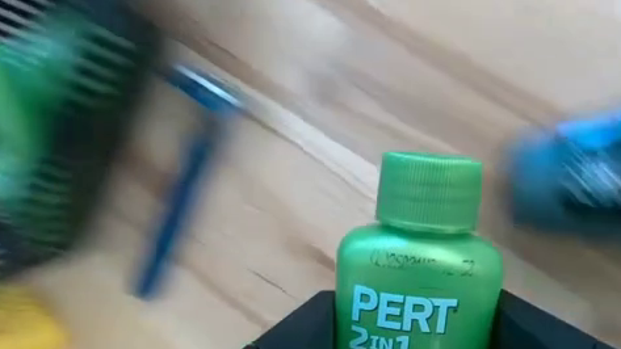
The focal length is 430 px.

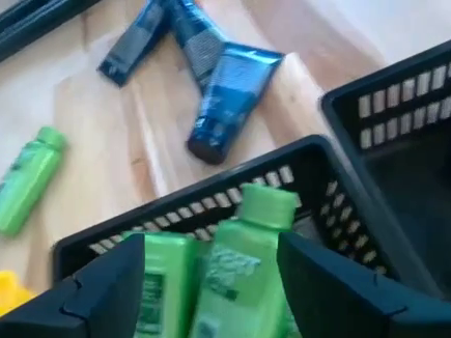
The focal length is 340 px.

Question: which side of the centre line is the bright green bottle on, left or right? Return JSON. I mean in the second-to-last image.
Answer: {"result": "right"}

